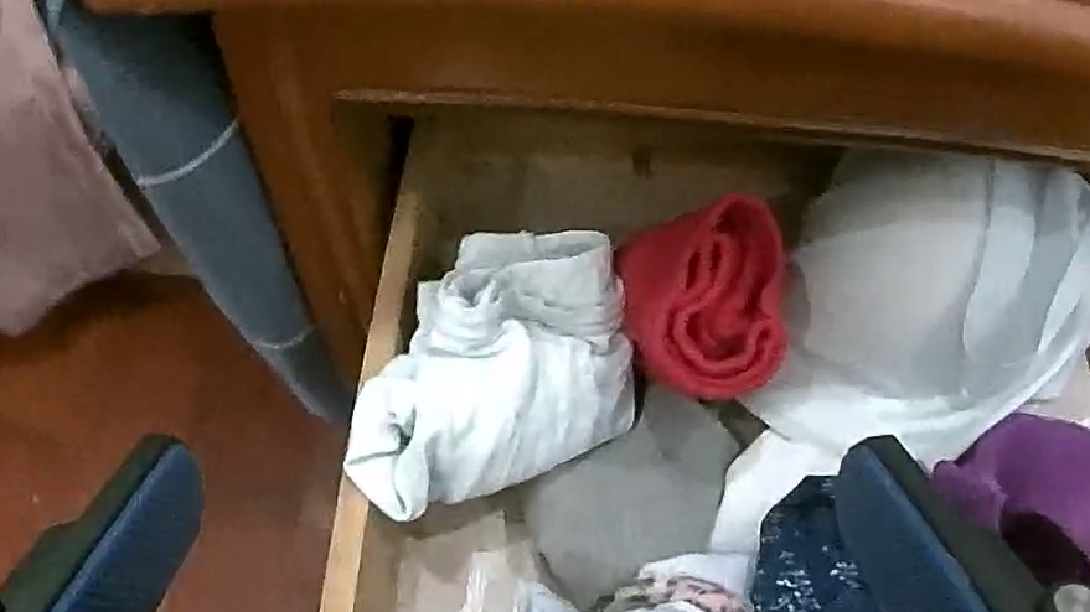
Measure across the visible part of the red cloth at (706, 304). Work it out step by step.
Real size ≈ 5.4 cm
Opposite edges: (692, 214), (721, 400)
Size in pixels = √((721 - 692)² + (400 - 214)²) = 188 px
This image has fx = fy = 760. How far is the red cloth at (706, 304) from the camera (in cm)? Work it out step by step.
Depth = focal length × real size / size in pixels = 760 × 5.4 / 188 = 21.8 cm
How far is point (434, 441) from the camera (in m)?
0.212
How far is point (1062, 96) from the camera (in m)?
0.185
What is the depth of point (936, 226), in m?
0.249
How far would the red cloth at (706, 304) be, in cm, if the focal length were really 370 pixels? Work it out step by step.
Depth = focal length × real size / size in pixels = 370 × 5.4 / 188 = 10.6 cm
